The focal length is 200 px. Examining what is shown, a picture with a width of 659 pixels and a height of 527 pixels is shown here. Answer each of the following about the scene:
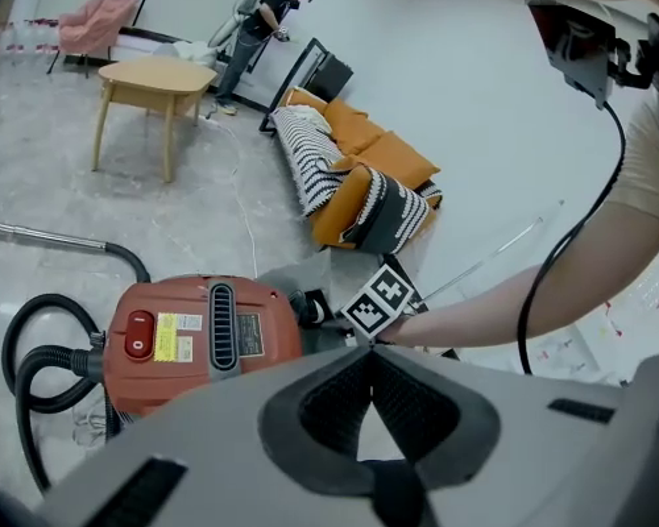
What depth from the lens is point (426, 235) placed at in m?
1.206

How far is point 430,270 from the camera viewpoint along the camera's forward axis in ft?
3.877

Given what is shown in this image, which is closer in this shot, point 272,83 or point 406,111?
point 406,111

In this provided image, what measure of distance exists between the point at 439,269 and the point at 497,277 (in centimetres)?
35.6

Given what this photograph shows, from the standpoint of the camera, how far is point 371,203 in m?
0.767

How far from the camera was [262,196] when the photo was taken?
1192mm

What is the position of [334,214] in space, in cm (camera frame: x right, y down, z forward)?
(1.7, -21.0, 83.2)

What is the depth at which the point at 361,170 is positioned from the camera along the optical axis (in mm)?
706

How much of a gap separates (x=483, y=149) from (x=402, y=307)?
4.116 ft

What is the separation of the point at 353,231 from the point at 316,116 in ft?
4.199

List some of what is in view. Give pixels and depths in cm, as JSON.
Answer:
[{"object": "orange sofa", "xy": [364, 178], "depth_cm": 70.6}]

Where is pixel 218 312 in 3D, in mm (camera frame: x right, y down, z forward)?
(-130, 58, 222)

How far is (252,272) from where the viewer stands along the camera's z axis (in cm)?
84.0

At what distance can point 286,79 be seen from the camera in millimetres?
1443

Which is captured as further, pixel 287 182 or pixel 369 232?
pixel 287 182

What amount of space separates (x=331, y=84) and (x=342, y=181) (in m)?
1.808

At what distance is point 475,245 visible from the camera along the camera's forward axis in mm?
946
